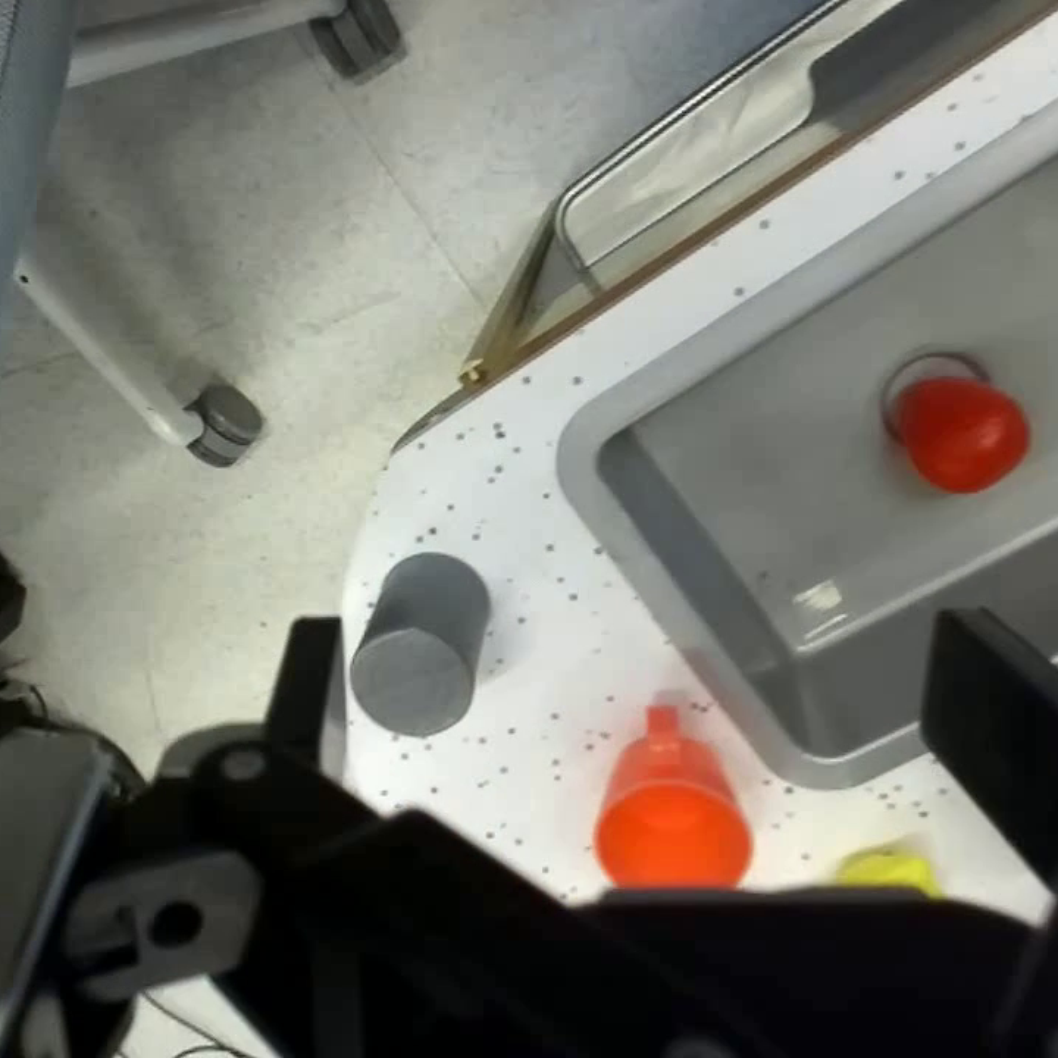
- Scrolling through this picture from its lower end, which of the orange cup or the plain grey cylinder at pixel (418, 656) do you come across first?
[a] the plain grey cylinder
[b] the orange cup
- b
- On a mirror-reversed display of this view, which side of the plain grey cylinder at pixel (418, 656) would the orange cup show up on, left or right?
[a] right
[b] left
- b
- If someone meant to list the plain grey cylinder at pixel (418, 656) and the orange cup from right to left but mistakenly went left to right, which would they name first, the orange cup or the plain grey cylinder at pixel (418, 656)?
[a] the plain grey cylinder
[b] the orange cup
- a
